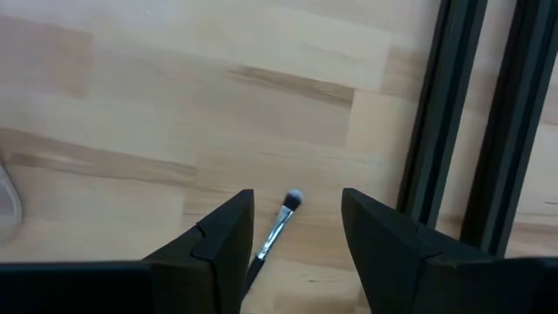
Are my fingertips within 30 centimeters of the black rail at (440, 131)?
Yes.
